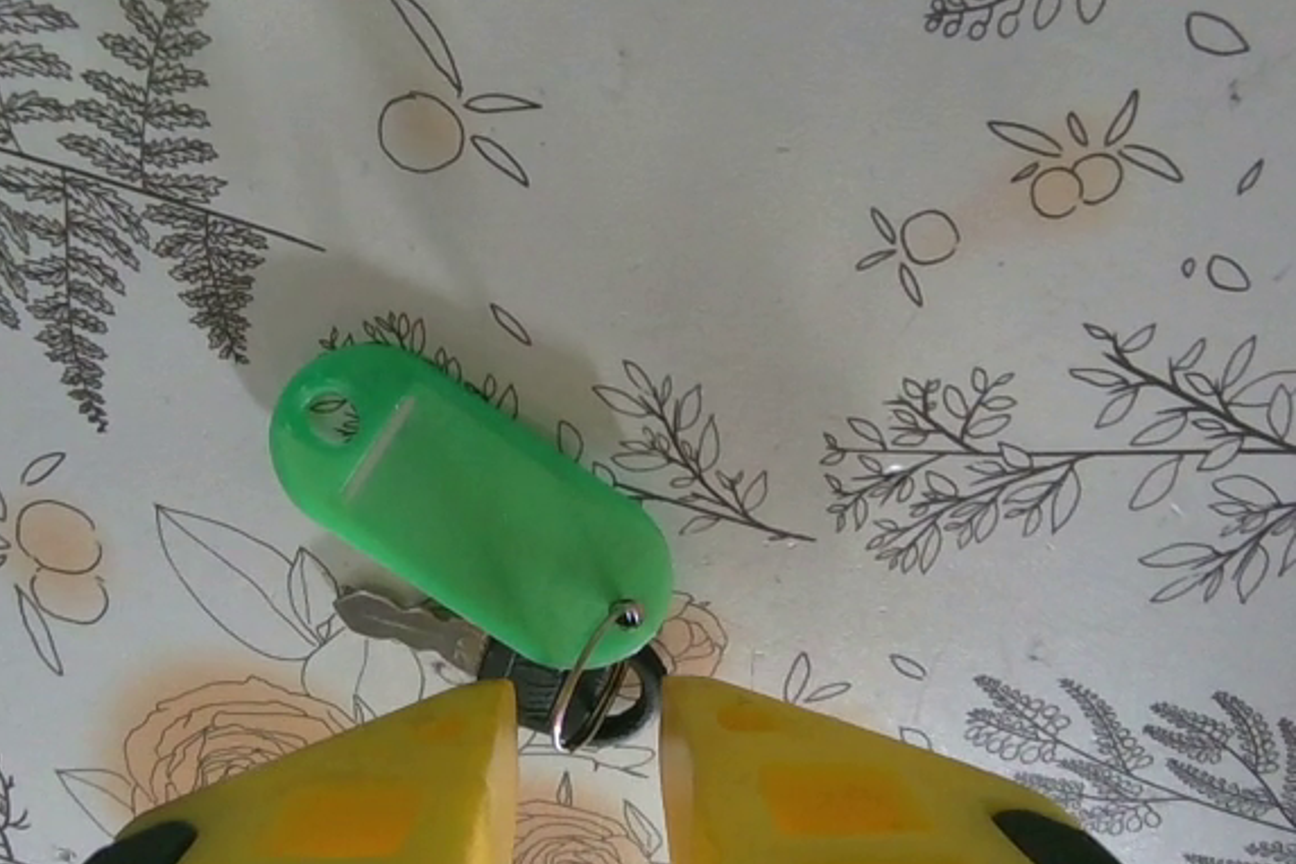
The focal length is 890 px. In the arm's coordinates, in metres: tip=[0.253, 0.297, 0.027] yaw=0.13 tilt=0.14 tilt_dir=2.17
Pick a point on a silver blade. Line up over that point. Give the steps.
Silver blade: pixel (419, 625)
Where the gripper would land: (593, 665)
Offset right in the picture ≈ -0.021 m
Offset up in the picture ≈ 0.002 m
Picture right, in the arm's axes = (cos(yaw), sin(yaw)) = (cos(0.13), sin(0.13)) = (0.992, 0.130)
Picture up, in the arm's axes = (-sin(yaw), cos(yaw)) = (-0.130, 0.992)
Move = offset right × picture right + offset up × picture up = -0.021 × (0.992, 0.130) + 0.002 × (-0.130, 0.992) = (-0.021, -0.001) m
Target = tip + move = (0.253, 0.297) + (-0.021, -0.001) = (0.232, 0.296) m
Distance to move = √((-0.021)² + (-0.001)²) = 0.021 m
Lined up before moving (within 0.02 m)? 0.021 ≥ 0.02, so no
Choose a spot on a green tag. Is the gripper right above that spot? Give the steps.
Green tag: pixel (433, 482)
Where the gripper would land: (593, 665)
Offset right in the picture ≈ -0.017 m
Offset up in the picture ≈ 0.022 m
Picture right, in the arm's axes = (cos(yaw), sin(yaw)) = (cos(0.13), sin(0.13)) = (0.992, 0.130)
Picture up, in the arm's axes = (-sin(yaw), cos(yaw)) = (-0.130, 0.992)
Move = offset right × picture right + offset up × picture up = -0.017 × (0.992, 0.130) + 0.022 × (-0.130, 0.992) = (-0.020, 0.020) m
Target = tip + move = (0.253, 0.297) + (-0.020, 0.020) = (0.233, 0.317) m
Distance to move = √((-0.020)² + 0.020²) = 0.028 m
Lined up (within 0.02 m)? 0.028 ≥ 0.02, so no
